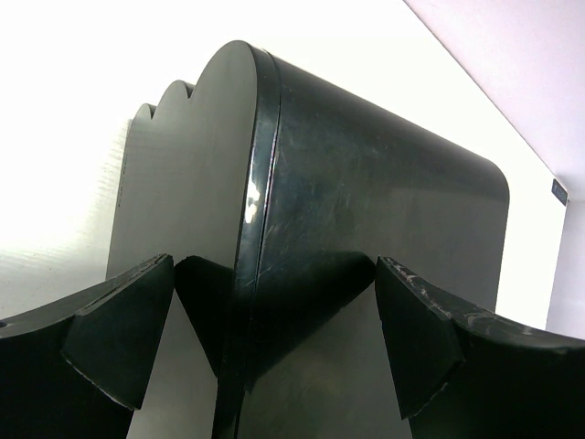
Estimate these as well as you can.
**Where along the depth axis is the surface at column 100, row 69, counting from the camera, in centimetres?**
About 24.6 cm.

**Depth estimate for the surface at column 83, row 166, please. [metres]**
About 0.245 m.

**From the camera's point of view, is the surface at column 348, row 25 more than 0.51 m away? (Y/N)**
N

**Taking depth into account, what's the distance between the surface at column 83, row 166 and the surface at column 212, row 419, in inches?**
roughly 8.0 in

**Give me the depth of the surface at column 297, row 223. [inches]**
The depth is 4.9 in.

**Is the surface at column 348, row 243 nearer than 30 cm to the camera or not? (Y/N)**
Y

